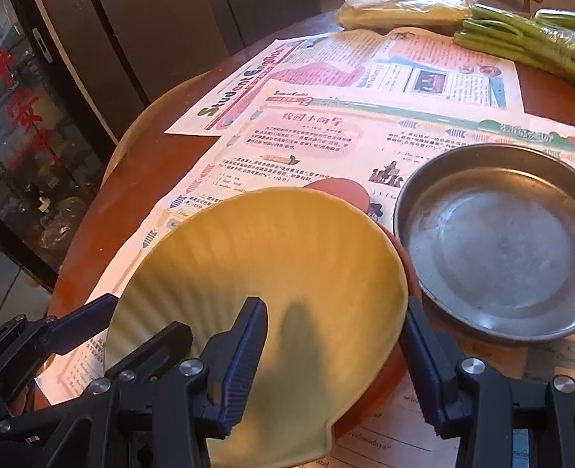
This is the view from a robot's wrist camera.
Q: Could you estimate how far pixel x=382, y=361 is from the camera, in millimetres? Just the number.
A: 99
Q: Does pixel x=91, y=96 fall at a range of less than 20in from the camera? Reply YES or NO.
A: NO
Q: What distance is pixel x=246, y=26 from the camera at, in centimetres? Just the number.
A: 79.8
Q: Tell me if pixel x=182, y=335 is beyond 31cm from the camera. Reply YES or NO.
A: NO
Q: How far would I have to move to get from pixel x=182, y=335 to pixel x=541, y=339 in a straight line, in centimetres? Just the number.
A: 16.2
